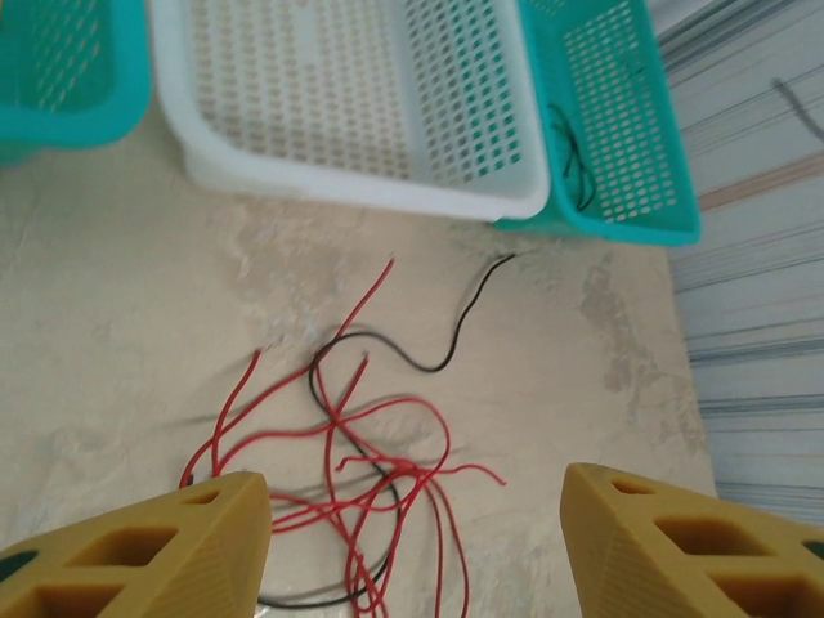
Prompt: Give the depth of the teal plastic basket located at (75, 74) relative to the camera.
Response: 22.2 cm.

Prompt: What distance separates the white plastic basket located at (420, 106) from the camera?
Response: 43.2 cm.

